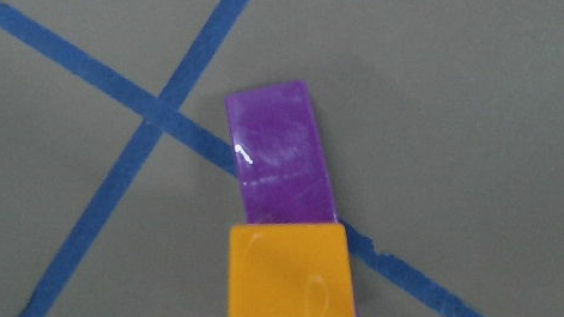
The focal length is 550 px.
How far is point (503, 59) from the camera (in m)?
0.220
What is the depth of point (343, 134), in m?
0.222
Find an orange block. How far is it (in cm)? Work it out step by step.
Position in the image: (292, 306)
Edges: (229, 295), (352, 295)
Size in pixels = 352 - 229 = 123 px
True size ~ 3.2 cm
Depth = focal length * true size / size in pixels = 550 * 3.2 / 123 = 14.3 cm
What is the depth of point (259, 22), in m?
0.224
